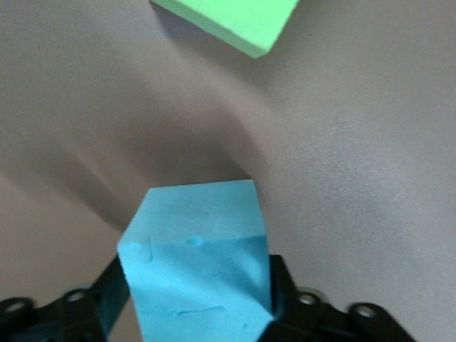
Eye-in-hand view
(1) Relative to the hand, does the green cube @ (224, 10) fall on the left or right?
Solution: right
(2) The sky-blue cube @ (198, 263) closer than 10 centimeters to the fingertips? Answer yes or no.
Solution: yes
